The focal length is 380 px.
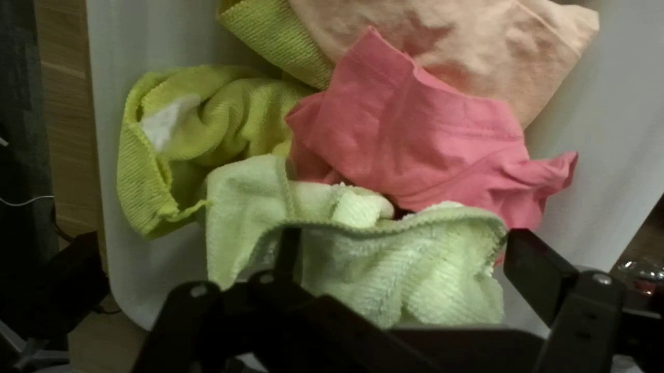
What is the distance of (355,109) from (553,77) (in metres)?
0.11

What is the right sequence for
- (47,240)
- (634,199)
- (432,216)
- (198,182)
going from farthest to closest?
(47,240), (198,182), (634,199), (432,216)

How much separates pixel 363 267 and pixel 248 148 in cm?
12.7

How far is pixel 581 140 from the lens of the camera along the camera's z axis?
20.5 cm

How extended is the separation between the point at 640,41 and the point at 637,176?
0.07 m

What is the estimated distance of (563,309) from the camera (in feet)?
0.31

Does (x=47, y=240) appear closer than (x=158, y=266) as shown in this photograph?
No

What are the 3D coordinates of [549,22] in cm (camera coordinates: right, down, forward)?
(10.6, -8.2, 18.7)

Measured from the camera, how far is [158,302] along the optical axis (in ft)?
0.90

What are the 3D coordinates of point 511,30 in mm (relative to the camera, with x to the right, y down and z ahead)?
(88, -78, 188)

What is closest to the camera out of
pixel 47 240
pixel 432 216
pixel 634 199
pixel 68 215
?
pixel 432 216

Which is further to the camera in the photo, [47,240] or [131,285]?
[47,240]

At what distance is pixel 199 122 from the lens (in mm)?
217

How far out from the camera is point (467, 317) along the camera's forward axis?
0.473ft

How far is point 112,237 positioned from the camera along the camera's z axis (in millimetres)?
232

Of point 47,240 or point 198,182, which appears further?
point 47,240

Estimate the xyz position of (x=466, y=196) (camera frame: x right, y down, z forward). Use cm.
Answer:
(5.8, 0.3, 16.5)

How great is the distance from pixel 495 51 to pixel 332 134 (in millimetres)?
92

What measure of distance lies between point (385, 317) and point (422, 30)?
0.13 meters

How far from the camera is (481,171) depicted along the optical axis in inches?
6.48

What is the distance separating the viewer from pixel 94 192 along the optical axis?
68.5 cm

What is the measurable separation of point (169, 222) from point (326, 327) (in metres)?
0.14

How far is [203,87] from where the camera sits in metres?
0.22
